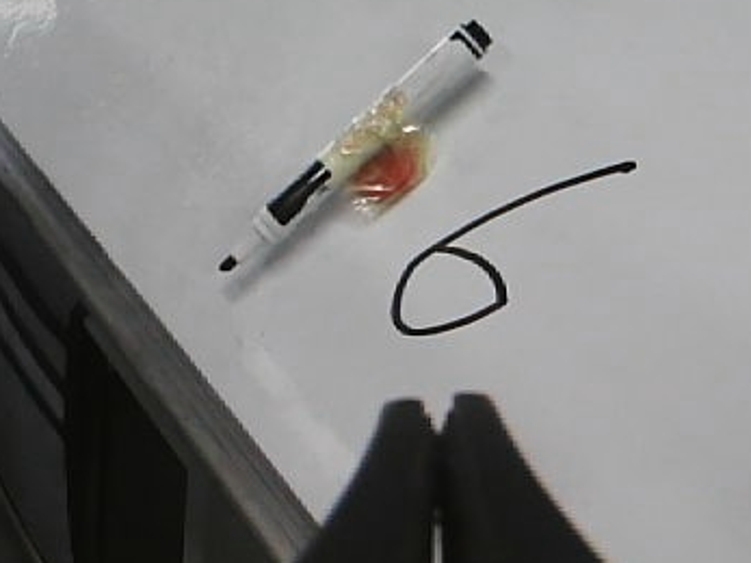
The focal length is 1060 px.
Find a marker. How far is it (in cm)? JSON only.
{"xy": [444, 70], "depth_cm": 43.4}
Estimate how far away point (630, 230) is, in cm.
37.8
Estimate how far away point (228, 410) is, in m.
0.420
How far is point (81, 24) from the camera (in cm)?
56.8
